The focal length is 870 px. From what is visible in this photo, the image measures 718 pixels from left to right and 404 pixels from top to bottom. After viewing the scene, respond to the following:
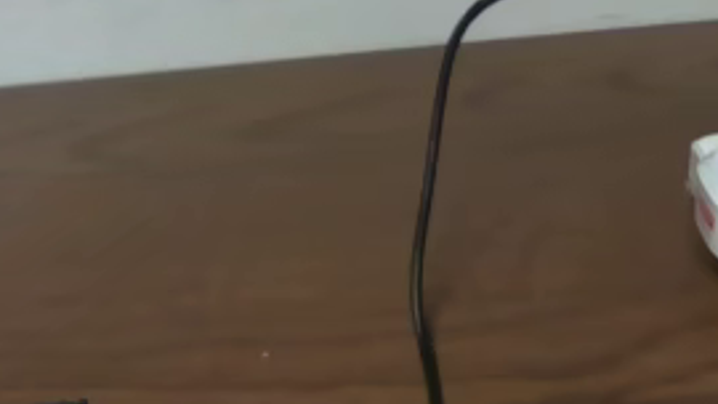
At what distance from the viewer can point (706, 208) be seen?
0.33 m

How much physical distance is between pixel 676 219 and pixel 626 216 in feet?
0.08

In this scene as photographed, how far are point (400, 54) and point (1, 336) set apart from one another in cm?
31.3

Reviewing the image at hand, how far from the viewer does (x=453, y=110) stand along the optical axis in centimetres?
52.5

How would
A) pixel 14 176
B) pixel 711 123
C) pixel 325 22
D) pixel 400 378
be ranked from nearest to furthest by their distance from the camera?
pixel 400 378
pixel 711 123
pixel 14 176
pixel 325 22

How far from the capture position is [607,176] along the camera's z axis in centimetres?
43.3

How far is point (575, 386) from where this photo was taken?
1.049ft

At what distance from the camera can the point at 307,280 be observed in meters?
0.41

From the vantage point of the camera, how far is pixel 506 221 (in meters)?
0.42

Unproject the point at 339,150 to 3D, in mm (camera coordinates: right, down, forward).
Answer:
(-9, -30, 508)

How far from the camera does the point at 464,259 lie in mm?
399

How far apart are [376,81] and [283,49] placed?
0.282 ft

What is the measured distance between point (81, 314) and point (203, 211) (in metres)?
0.09

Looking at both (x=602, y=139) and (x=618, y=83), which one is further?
(x=618, y=83)

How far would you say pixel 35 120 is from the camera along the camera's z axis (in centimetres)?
62.7

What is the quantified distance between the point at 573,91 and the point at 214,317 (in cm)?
25.5

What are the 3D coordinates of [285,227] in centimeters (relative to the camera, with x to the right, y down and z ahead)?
(-3.5, 1.2, 45.1)

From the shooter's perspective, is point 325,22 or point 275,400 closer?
point 275,400

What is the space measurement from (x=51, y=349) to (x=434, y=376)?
0.577 feet

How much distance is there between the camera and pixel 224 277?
0.42 meters

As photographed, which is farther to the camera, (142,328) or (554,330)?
(142,328)

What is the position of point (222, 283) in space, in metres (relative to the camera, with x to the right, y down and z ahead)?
(-0.062, 0.037, 0.422)

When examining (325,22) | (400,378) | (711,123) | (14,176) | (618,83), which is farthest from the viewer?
(325,22)
